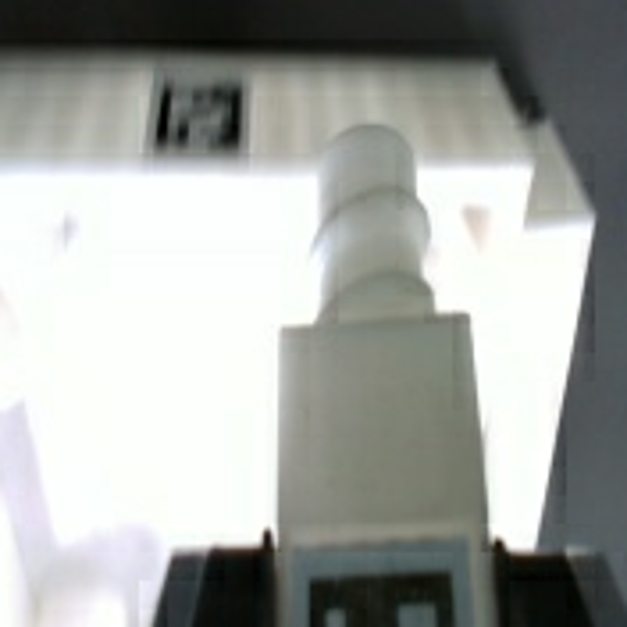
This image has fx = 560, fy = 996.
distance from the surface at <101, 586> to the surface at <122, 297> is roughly 8 centimeters
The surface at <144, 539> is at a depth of 22 centimeters.
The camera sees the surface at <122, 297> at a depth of 18 centimeters.
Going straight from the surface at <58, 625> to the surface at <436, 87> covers 18 centimeters.
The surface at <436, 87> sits 15 centimeters from the camera.
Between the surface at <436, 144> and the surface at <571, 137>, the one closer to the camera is the surface at <436, 144>.
